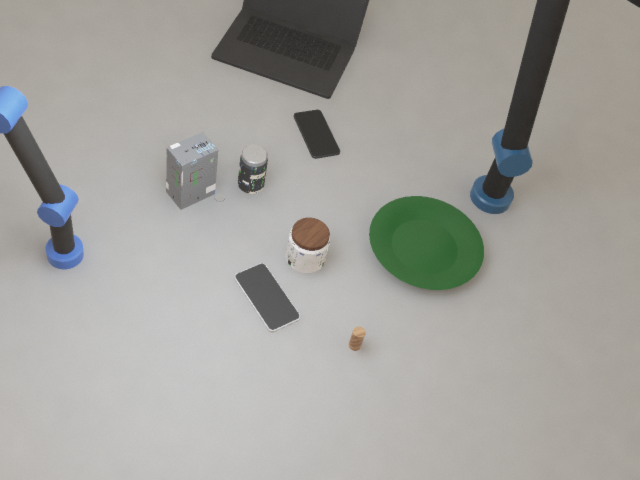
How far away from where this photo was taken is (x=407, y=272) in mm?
1881

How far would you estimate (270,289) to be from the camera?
1.80m

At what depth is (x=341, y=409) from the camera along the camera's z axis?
1666mm

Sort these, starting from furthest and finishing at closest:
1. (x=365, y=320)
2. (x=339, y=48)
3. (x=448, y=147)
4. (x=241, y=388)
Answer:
(x=339, y=48)
(x=448, y=147)
(x=365, y=320)
(x=241, y=388)

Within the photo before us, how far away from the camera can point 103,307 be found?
5.664ft

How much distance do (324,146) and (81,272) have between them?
2.174 feet

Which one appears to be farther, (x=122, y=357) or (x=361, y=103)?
(x=361, y=103)

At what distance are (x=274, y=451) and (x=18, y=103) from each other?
0.78 meters

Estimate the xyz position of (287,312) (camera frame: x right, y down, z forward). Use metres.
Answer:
(-0.068, 0.151, 1.774)

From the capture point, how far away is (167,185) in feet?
6.25

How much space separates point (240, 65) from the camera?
220.6 cm

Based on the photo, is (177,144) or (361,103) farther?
(361,103)

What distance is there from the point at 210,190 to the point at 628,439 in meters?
1.03

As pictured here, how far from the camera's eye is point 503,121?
2241 mm

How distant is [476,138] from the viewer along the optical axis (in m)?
2.19

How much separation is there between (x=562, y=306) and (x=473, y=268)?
0.21 metres

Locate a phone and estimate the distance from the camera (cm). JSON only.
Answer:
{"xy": [316, 134], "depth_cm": 210.0}

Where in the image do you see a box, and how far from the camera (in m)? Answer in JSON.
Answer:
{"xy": [191, 170], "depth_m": 1.823}

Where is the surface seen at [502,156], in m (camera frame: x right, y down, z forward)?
(0.406, -0.186, 1.897)
